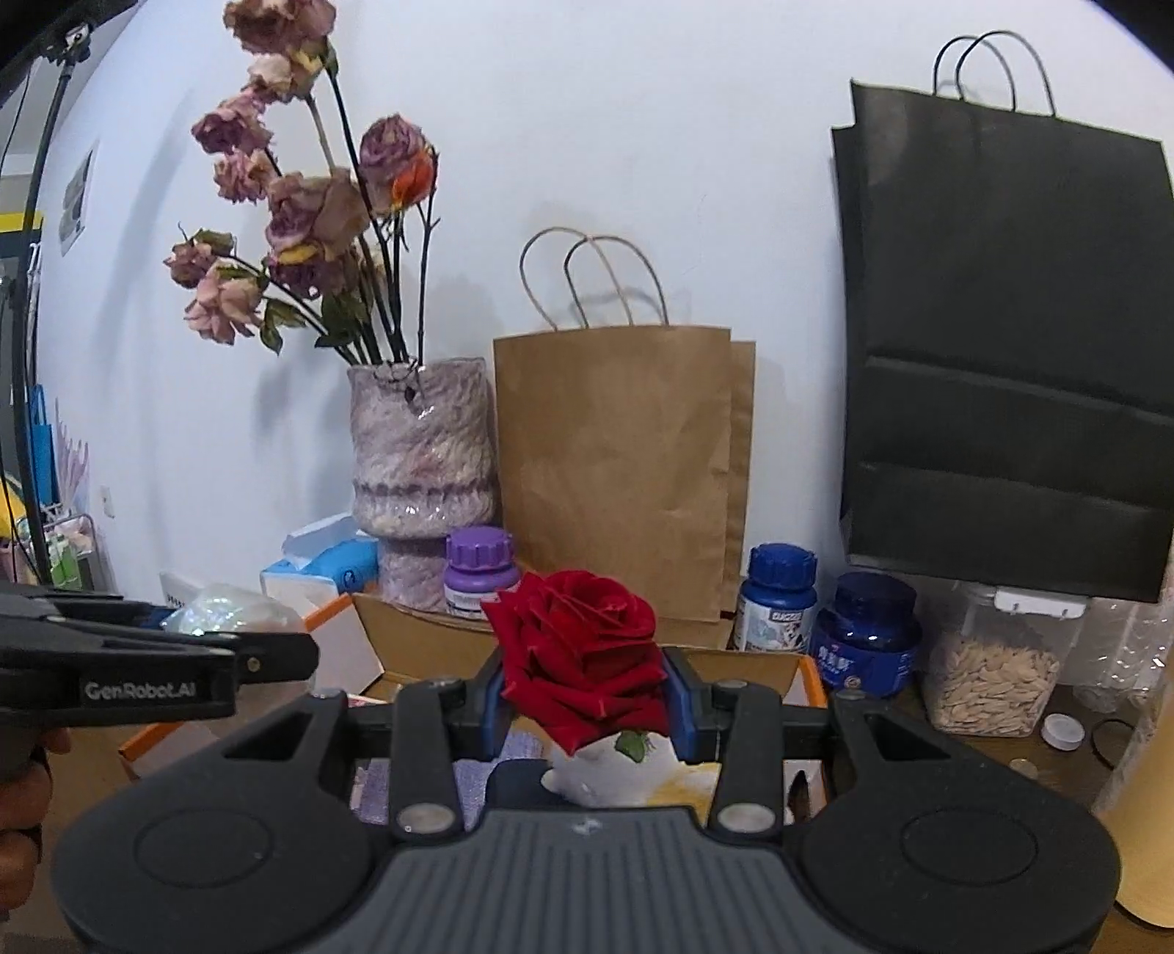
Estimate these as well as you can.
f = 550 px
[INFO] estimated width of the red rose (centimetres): 3
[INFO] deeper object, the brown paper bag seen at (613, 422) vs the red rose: brown paper bag
